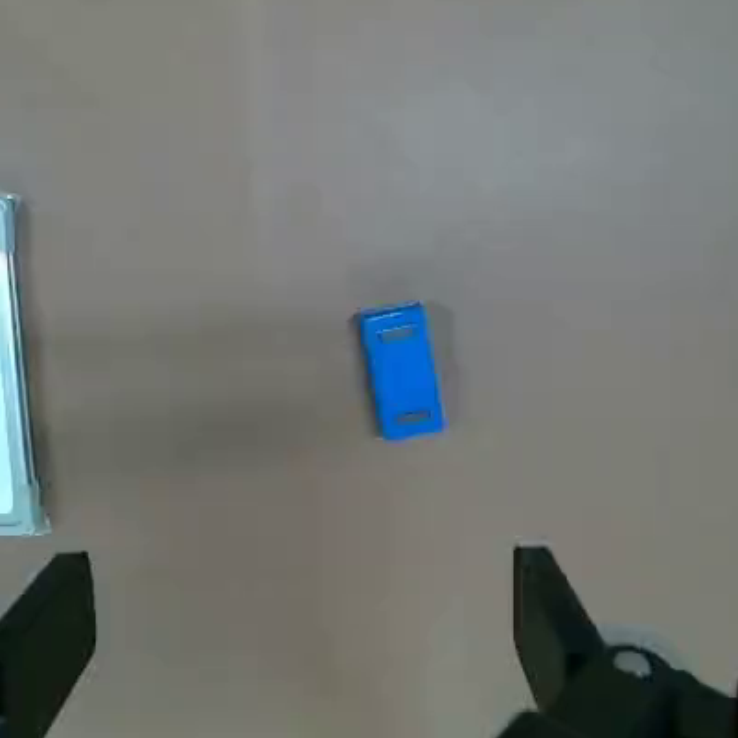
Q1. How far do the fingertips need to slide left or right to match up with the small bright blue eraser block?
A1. The sideways correction needed to align the end effector with the small bright blue eraser block is 46 mm to the right.

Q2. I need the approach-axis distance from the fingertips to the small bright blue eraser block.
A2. Projected onto the approach axis, the distance from the fingertips to the small bright blue eraser block comes to 430 mm.

